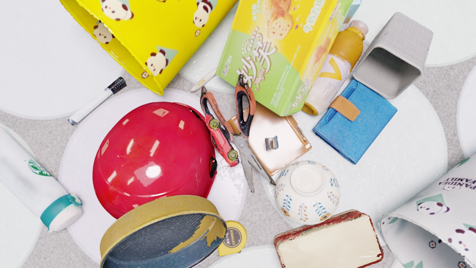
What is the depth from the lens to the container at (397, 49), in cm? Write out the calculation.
Edges: (418, 22), (375, 91)
True size parallel to the image plane ≈ 14.4 cm
Apparent size = √((418 - 375)² + (91 - 22)²) = 81 px
Focal length ≈ 340 px
Depth = focal length · true size / apparent size = 340 · 14.4 / 81 = 60.4 cm
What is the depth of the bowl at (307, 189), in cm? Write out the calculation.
Edges: (274, 193), (339, 193)
True size parallel to the image plane ≈ 11.1 cm
Apparent size = 339 - 274 = 65 px
Depth = focal length · true size / apparent size = 340 · 11.1 / 65 = 58.1 cm
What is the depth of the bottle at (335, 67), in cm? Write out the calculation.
Edges: (361, 21), (314, 115)
True size parallel to the image plane ≈ 19.4 cm
Apparent size = √((361 - 314)² + (115 - 21)²) = 105 px
Depth = focal length · true size / apparent size = 340 · 19.4 / 105 = 62.8 cm
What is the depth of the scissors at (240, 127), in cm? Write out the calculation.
Edges: (240, 75), (273, 185)
True size parallel to the image plane ≈ 20.6 cm
Apparent size = √((273 - 240)² + (185 - 75)²) = 115 px
Depth = focal length · true size / apparent size = 340 · 20.6 / 115 = 60.9 cm
